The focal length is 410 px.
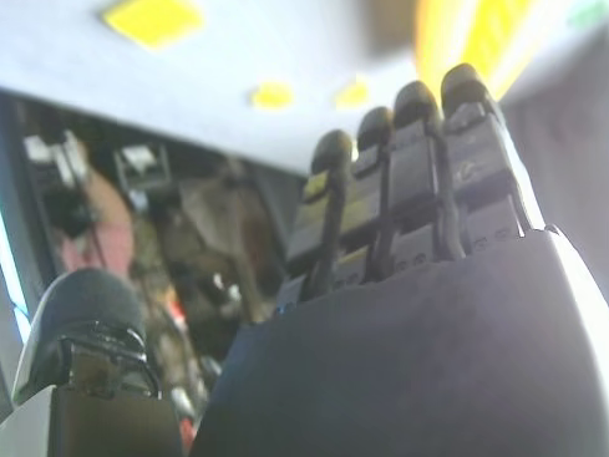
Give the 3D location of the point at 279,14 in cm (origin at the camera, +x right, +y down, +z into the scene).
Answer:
(-1.8, -15.5, 29.7)

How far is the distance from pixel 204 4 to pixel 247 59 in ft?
0.26

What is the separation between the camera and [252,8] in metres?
0.28

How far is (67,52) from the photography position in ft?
0.87

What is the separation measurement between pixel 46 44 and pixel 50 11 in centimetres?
2.7

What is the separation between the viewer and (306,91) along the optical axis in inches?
17.21

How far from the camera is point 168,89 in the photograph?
1.131 feet

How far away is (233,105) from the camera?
1.354ft

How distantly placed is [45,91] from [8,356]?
0.24m

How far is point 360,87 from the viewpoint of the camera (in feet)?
1.55

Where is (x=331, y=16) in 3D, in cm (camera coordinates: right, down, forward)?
(2.2, -16.8, 32.1)

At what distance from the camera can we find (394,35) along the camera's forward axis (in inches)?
15.02

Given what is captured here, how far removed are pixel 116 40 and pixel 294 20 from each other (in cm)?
12.4

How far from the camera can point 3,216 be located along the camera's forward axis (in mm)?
411

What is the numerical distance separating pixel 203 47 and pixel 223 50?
0.64 inches

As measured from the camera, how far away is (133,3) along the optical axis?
23.6 cm

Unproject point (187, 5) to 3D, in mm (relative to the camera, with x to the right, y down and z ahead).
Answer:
(-70, -135, 253)

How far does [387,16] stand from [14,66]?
275mm
